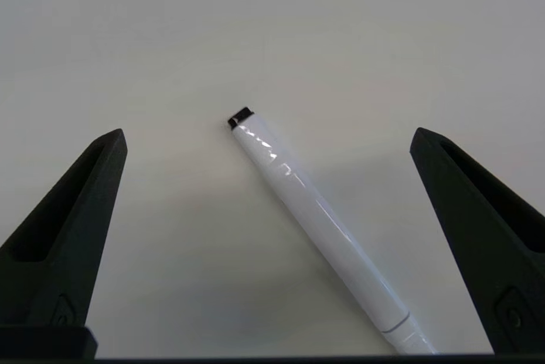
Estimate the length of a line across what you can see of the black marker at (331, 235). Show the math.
True span: about 1.5 cm
Endpoints: (316, 247), (343, 227)
Span in pixels = sqrt((343 - 316)^2 + (247 - 227)^2) = 34 px
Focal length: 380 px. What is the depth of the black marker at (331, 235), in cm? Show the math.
Distance from the camera = focal length * true span / span in pixels = 380 * 1.5 / 34 = 16.8 cm
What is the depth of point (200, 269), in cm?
17.7
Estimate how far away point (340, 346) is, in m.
0.173
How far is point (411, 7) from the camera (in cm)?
18.7
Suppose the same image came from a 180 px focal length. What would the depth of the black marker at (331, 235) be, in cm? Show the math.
Distance from the camera = focal length * true span / span in pixels = 180 * 1.5 / 34 = 7.9 cm
